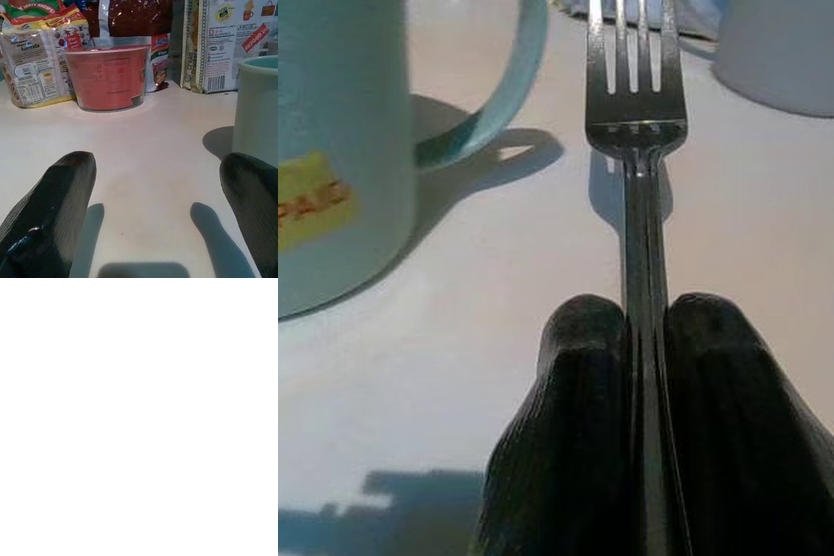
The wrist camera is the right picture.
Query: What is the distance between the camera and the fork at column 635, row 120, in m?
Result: 0.147 meters.
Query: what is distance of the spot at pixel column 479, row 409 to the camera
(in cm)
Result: 11.1 centimeters.
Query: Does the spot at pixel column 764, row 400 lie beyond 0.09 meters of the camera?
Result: No.
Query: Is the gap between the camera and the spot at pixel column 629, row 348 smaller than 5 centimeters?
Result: No.
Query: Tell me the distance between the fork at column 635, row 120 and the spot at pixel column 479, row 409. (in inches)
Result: 3.2 inches.
